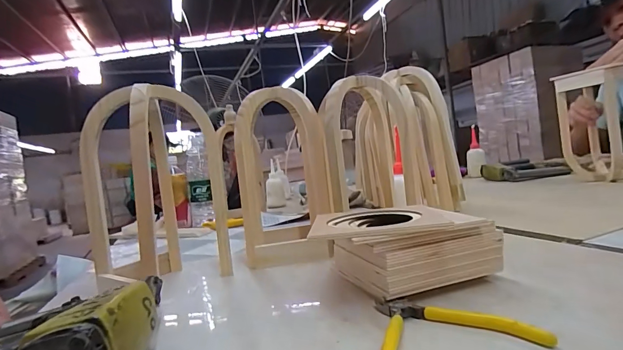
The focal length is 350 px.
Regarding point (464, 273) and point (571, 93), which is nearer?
point (464, 273)

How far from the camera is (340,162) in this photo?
0.479 m

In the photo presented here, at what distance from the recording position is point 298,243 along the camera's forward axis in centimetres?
48.5

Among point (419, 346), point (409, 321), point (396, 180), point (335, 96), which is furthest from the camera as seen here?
point (396, 180)

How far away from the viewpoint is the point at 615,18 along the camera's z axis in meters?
0.925

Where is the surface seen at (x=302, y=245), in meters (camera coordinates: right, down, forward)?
(-0.012, 0.096, 0.483)

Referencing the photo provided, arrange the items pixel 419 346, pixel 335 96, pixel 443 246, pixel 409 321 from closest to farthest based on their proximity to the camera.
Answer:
1. pixel 419 346
2. pixel 409 321
3. pixel 443 246
4. pixel 335 96

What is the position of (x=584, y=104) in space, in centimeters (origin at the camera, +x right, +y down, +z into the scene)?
(66.6, -17.2, 86.2)

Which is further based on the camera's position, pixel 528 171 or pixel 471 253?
pixel 528 171

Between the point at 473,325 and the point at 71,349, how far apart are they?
0.257 m

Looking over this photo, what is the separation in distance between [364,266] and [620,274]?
23.3 cm

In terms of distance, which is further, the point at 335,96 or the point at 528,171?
the point at 528,171

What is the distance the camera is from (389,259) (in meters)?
0.301

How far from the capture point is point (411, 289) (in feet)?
0.999

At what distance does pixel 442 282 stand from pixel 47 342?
289 millimetres

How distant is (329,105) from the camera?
48.3cm

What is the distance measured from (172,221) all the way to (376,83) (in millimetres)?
359

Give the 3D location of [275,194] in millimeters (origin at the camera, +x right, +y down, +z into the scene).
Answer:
(-118, 65, 1174)

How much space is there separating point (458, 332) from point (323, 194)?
310 millimetres

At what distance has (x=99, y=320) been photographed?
20.7 centimetres

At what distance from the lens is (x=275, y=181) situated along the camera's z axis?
3.879ft

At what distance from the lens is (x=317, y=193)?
0.551 m

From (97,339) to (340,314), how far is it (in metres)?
0.182
